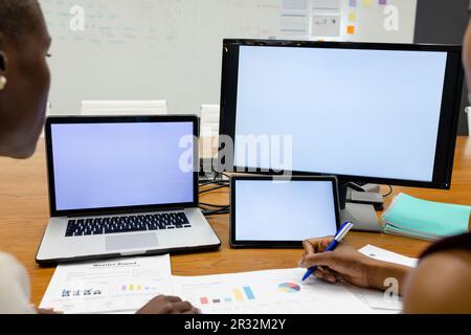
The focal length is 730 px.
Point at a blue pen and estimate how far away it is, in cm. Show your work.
Location: (333, 244)
Opposite edges: (303, 281), (351, 222)
Size in the image = √((351 − 303)² + (281 − 222)²) = 76 px
Actual size ≈ 15.6 cm
Depth = focal length × actual size ÷ size in the image = 730 × 15.6 ÷ 76 = 149.8 cm
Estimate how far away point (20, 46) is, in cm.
117.6
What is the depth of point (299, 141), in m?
1.69
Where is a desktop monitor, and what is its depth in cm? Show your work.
Location: (343, 109)
Opposite edges: (222, 96), (456, 119)
Size in the image = √((456 − 222)² + (119 − 96)²) = 235 px
Actual size ≈ 53.3 cm
Depth = focal length × actual size ÷ size in the image = 730 × 53.3 ÷ 235 = 165.6 cm
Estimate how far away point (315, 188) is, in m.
1.63
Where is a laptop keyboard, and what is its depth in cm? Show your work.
Location: (127, 224)
Opposite edges: (67, 228), (187, 220)
Size in the image = √((187 − 67)² + (228 − 220)²) = 120 px
Actual size ≈ 26.8 cm
Depth = focal length × actual size ÷ size in the image = 730 × 26.8 ÷ 120 = 163.0 cm
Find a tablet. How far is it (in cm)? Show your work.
Location: (282, 210)
Opposite edges: (230, 216), (338, 204)
Size in the image = √((338 − 230)² + (216 − 204)²) = 109 px
Actual size ≈ 23.8 cm
Depth = focal length × actual size ÷ size in the image = 730 × 23.8 ÷ 109 = 159.4 cm
